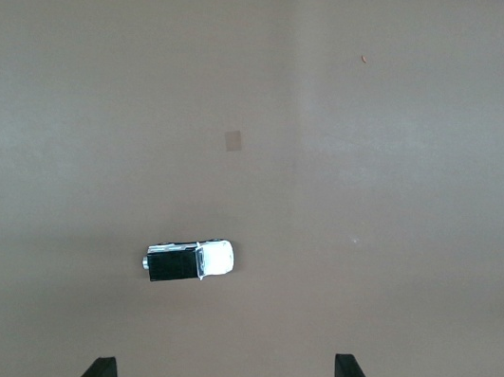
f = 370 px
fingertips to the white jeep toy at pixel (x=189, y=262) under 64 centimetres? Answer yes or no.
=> yes
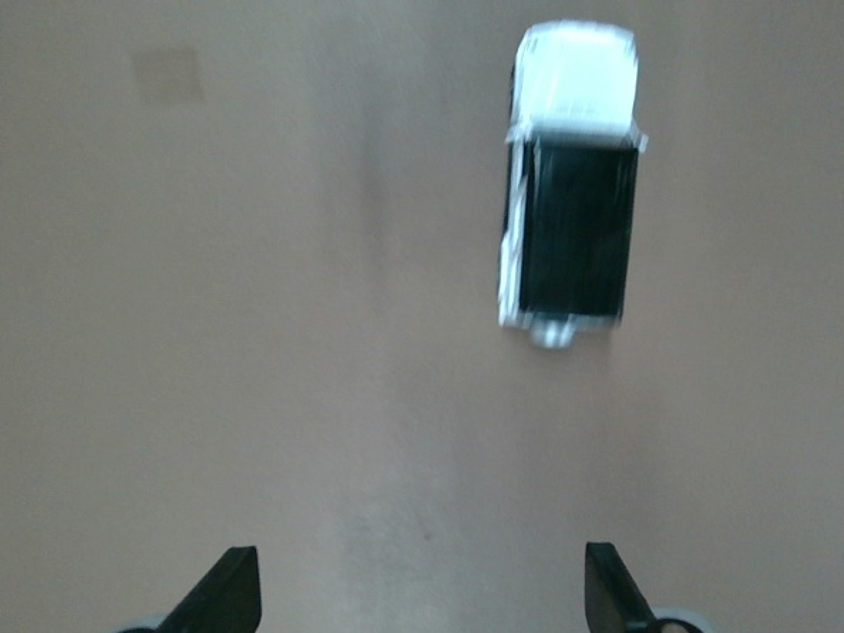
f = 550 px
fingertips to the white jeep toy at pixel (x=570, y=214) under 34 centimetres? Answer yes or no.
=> yes
